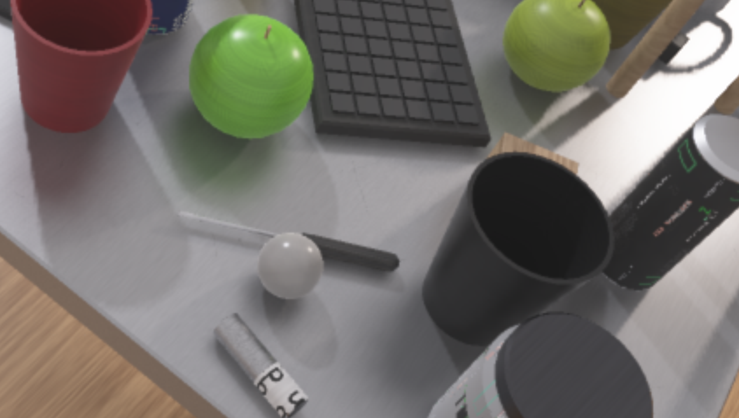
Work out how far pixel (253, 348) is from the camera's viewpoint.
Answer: around 23.4 inches
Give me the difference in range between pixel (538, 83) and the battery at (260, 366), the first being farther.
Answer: around 8.2 inches
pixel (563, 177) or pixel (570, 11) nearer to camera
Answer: pixel (563, 177)
